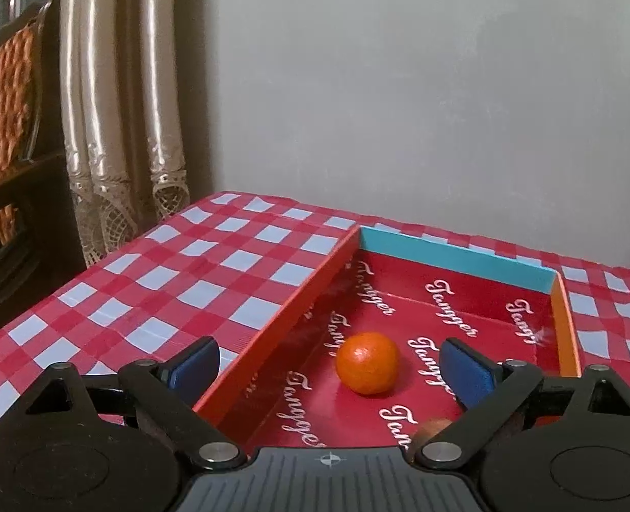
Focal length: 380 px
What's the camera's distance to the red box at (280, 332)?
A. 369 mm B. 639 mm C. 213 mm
C
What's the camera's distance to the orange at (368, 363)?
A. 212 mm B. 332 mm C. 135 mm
A
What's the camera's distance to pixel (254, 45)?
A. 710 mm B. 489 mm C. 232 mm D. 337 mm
B
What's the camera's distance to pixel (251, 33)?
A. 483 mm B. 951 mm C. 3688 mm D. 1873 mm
A
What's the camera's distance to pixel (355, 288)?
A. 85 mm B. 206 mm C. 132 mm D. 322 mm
D
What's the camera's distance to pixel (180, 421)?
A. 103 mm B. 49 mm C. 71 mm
C
